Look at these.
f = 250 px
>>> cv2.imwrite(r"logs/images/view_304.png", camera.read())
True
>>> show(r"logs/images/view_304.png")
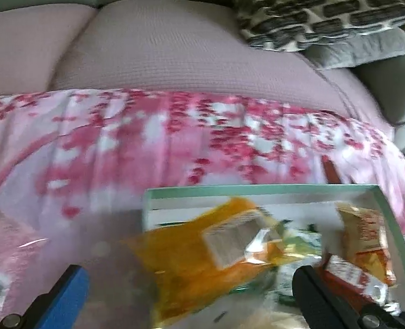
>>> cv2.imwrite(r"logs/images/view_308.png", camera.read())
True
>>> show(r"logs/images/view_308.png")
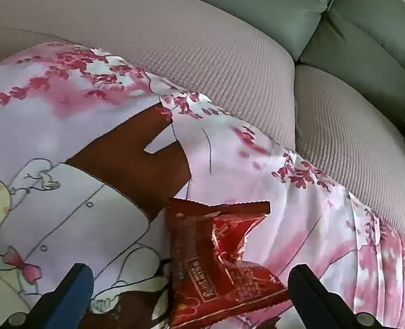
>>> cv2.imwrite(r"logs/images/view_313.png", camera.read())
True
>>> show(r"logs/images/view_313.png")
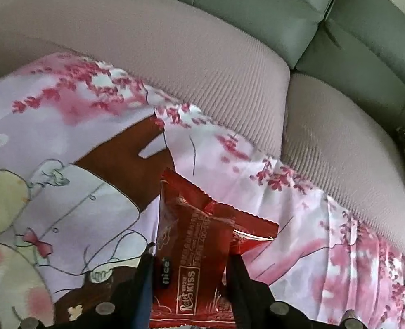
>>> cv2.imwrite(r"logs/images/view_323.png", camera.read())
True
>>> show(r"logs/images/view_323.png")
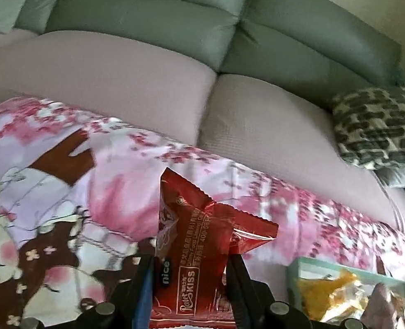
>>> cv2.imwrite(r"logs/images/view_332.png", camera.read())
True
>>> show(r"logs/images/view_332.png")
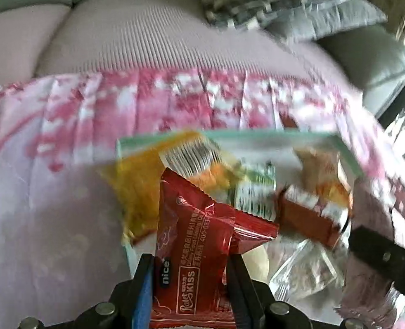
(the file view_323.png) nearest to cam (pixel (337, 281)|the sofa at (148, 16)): pixel (337, 281)
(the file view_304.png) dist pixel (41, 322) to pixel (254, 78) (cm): 42
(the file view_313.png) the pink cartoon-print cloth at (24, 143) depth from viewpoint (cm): 20
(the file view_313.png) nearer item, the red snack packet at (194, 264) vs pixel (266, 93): red snack packet at (194, 264)
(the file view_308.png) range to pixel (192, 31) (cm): 45
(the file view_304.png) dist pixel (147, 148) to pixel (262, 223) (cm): 15
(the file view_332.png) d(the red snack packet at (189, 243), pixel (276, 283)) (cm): 12
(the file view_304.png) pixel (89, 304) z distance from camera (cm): 15
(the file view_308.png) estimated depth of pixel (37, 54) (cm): 24
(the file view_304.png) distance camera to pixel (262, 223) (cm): 14
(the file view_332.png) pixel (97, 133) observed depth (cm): 26
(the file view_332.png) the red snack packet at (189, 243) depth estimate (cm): 10
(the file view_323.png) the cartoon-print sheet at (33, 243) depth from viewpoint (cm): 22
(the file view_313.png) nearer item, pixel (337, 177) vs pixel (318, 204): pixel (318, 204)
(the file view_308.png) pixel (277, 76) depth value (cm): 49
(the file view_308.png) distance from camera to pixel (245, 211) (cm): 14
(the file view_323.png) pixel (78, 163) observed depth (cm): 31
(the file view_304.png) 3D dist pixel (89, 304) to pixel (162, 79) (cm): 31
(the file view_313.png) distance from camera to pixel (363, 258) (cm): 28
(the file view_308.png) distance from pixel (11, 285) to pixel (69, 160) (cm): 10
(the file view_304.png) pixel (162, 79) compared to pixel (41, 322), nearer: pixel (41, 322)
